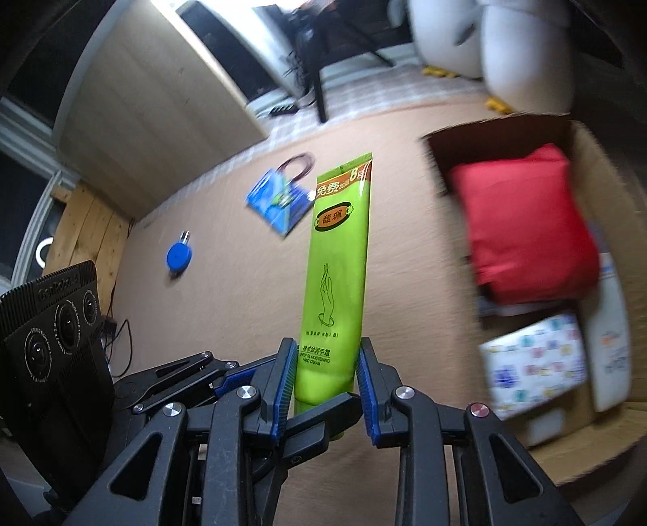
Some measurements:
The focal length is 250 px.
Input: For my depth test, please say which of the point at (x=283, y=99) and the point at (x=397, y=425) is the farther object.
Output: the point at (x=283, y=99)
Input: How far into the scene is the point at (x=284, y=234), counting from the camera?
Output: 27.8 centimetres
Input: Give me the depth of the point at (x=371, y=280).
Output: 21.7 centimetres
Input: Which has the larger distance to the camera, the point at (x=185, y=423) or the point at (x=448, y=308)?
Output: the point at (x=448, y=308)
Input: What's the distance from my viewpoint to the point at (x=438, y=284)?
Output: 18.9 centimetres
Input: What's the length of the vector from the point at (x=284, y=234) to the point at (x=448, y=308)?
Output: 18.8 centimetres
